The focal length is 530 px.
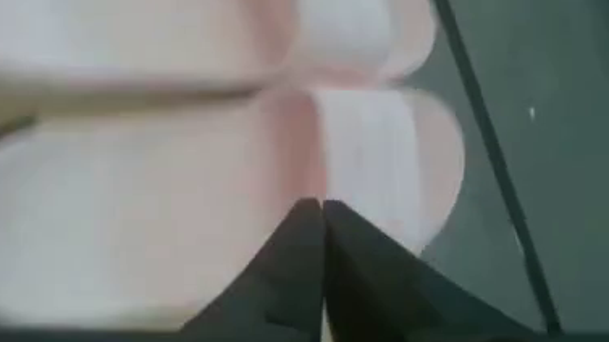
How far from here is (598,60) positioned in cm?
201.3

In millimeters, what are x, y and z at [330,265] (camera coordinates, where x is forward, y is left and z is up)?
(94, -4, -17)

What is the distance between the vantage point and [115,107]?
0.23 meters

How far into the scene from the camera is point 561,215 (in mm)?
1772

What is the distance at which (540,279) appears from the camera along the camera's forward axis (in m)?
1.69

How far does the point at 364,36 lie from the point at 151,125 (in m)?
0.11

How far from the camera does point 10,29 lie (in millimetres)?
189

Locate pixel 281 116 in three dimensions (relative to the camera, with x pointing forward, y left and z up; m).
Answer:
(0.266, 0.012, 0.028)

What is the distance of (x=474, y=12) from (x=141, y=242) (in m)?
1.65

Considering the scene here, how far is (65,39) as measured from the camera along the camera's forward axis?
20.0 centimetres

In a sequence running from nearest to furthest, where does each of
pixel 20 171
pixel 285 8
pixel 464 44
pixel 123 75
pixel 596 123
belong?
pixel 20 171 < pixel 123 75 < pixel 285 8 < pixel 464 44 < pixel 596 123

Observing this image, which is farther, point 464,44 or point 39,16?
point 464,44

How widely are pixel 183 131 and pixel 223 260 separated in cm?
6.4

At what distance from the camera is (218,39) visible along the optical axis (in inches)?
9.54

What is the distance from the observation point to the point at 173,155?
0.24 metres

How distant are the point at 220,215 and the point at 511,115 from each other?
5.321ft

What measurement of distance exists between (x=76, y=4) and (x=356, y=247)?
0.572ft

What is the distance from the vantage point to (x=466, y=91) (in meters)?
1.62

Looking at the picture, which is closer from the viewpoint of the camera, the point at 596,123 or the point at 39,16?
the point at 39,16

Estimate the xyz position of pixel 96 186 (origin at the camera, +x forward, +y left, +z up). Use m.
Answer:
(0.217, 0.088, -0.006)

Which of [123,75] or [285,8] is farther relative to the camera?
[285,8]

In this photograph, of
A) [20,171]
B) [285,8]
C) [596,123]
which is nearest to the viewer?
[20,171]

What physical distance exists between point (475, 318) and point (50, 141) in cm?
18.6
